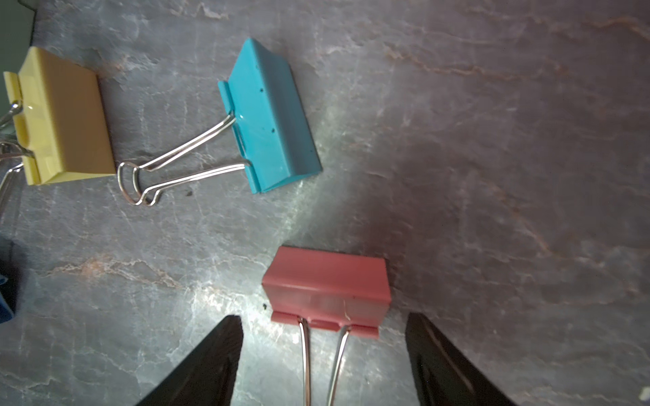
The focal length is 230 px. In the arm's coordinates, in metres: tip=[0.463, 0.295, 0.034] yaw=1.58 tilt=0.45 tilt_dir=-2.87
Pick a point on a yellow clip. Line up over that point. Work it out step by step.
Yellow clip: at (59, 124)
Where the gripper would land: (324, 321)
Offset right in the image ≈ -0.118 m
Offset up in the image ≈ 0.081 m
Image right, in the arm's axes = (cos(yaw), sin(yaw)) = (cos(1.58), sin(1.58)) = (-0.009, 1.000)
Image up, in the arm's axes = (-sin(yaw), cos(yaw)) = (-1.000, -0.009)
Move = offset right * image right + offset up * image up = -0.118 * (-0.009, 1.000) + 0.081 * (-1.000, -0.009) = (-0.080, -0.119) m
New position = tip + move = (0.463, 0.295) + (-0.080, -0.119) = (0.383, 0.176) m
Length of the move = sqrt((-0.080)^2 + (-0.119)^2) = 0.143 m
Lined up before moving (within 0.02 m)? 0.143 >= 0.02, so no
